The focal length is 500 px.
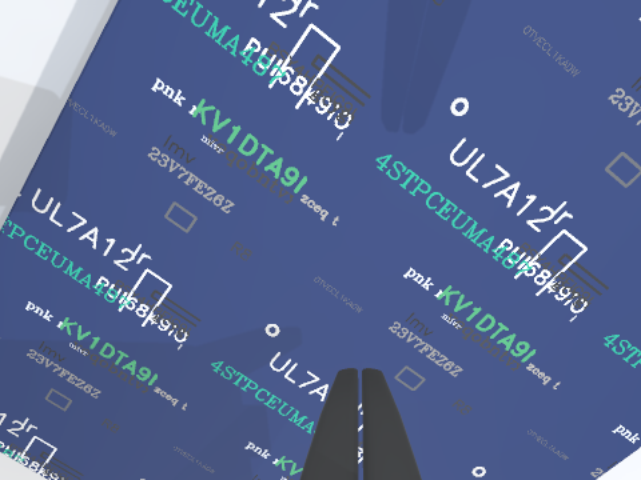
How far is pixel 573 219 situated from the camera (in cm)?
11.2

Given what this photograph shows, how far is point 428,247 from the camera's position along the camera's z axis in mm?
119

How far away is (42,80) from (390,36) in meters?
0.09

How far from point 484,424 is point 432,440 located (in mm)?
15

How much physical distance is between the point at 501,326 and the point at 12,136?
0.14 m

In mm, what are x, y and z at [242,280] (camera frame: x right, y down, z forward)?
(-20, 10, 129)

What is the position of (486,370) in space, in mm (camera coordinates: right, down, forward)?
(43, 34, 129)

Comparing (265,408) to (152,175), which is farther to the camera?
(265,408)

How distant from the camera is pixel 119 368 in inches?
5.67

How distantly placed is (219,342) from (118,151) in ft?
0.18

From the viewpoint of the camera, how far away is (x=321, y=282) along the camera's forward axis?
126mm

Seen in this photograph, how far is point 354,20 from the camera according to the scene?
0.10 meters

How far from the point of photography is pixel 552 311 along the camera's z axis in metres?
0.12

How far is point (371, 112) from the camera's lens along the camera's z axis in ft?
0.36

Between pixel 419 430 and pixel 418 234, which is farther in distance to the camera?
pixel 419 430

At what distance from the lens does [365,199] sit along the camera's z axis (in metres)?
0.12
